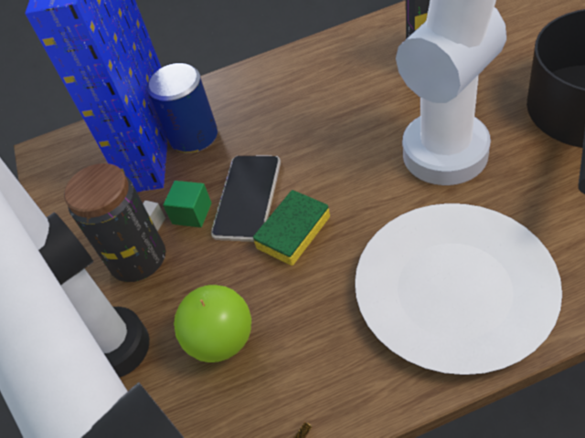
From where the picture was taken, the box at (108,78) is about 74 cm away.
Seen from the camera, the sponge at (292,227) lies at a depth of 78 cm.
Looking through the camera, the phone at (246,197) is about 85 cm away.
The offset in depth of point (72,115) relative to point (376,324) is 175 cm.
